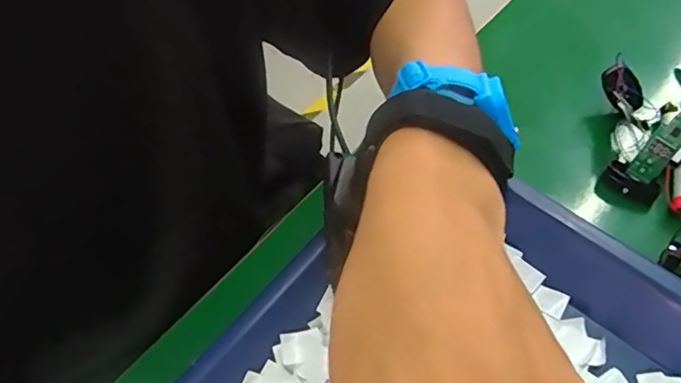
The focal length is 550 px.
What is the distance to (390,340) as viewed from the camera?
152mm

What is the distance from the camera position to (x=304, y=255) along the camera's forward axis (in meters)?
0.27

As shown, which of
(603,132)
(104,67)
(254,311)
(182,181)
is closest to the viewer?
(104,67)

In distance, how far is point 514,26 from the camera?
410mm

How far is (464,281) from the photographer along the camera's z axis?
164 mm

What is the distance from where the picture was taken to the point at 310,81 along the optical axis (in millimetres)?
414

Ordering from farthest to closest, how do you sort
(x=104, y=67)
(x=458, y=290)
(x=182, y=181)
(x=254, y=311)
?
(x=182, y=181) > (x=254, y=311) > (x=104, y=67) > (x=458, y=290)

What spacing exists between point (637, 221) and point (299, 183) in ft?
0.77

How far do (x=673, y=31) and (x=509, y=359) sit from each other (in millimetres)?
335

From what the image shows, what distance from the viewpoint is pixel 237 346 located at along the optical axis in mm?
262

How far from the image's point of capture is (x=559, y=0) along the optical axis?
408 mm

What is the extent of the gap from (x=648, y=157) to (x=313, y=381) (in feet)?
0.70

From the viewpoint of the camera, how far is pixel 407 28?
12.83 inches

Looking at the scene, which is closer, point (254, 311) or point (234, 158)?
point (254, 311)

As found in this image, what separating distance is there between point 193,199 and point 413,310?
18.7 cm

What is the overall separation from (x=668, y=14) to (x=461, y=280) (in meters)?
0.33

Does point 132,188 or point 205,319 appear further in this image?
point 205,319

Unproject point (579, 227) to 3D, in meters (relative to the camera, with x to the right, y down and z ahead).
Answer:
(0.121, 0.018, 0.269)

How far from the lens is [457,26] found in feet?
1.03

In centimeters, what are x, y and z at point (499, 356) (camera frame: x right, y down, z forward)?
(4.4, 4.5, 14.7)

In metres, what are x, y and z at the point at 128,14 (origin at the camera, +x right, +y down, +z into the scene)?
(-0.082, -0.069, 0.225)

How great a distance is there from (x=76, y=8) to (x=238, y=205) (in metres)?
0.15

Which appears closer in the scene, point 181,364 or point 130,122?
point 130,122
